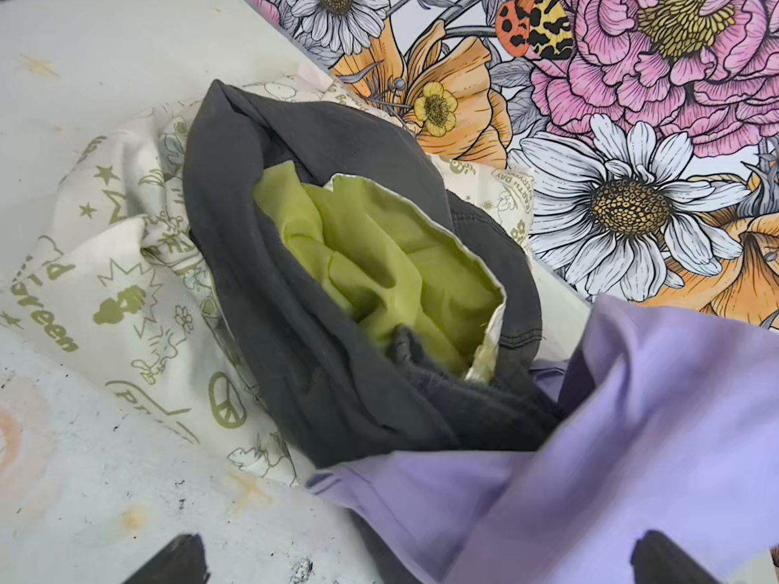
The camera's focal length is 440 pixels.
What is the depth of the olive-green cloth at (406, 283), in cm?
24.9
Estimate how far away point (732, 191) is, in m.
0.56
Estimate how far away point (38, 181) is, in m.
0.28
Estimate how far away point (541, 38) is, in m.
0.49
